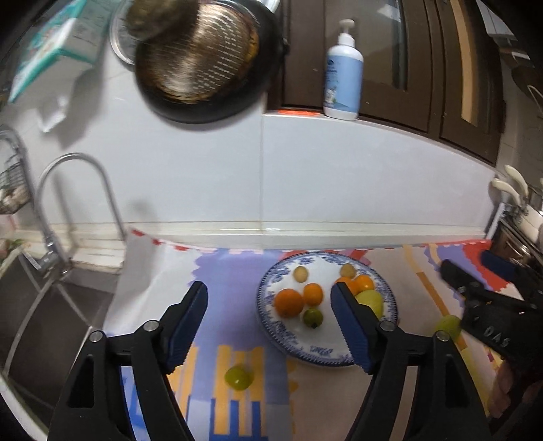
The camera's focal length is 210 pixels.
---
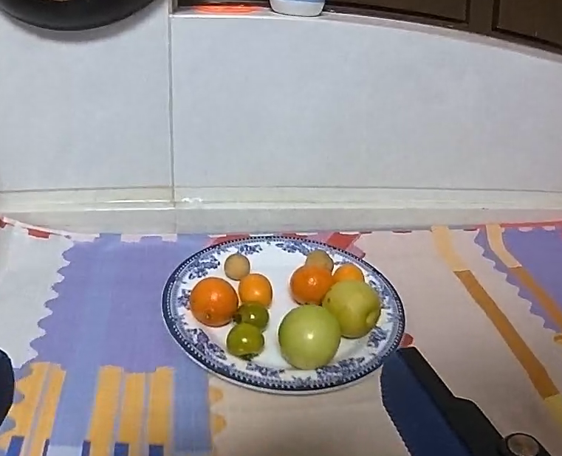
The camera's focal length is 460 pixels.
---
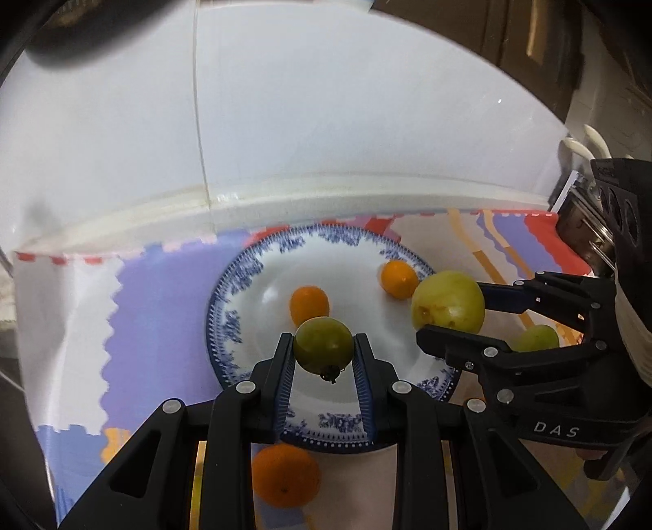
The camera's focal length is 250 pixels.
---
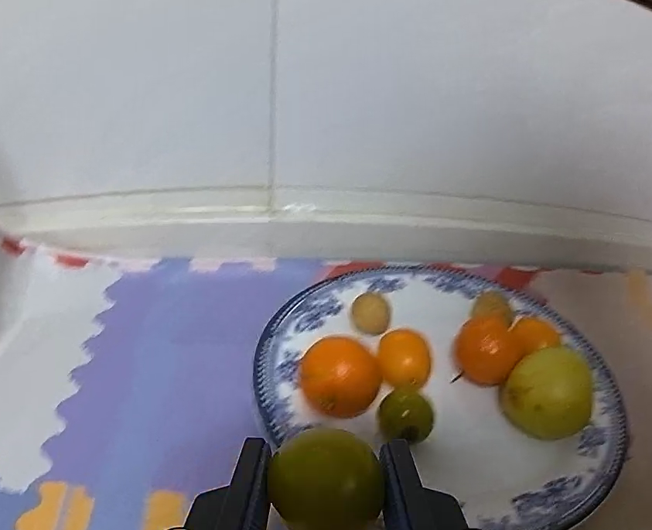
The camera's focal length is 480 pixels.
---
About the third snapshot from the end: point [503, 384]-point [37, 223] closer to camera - Point [503, 384].
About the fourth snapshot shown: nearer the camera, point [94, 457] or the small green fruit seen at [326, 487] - The small green fruit seen at [326, 487].
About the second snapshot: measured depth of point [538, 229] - 58.1 cm.
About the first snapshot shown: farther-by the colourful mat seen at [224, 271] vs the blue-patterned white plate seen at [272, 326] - 9.7 cm.
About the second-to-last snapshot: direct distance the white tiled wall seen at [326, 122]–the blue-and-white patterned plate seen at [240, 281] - 17.1 cm.
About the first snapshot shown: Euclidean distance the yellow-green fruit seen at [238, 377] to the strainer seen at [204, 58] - 37.9 cm.
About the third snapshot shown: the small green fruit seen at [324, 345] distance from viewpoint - 10.2 cm.
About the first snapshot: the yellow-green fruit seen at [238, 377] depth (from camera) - 18.1 cm.
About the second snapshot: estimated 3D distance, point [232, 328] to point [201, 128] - 21.7 cm.
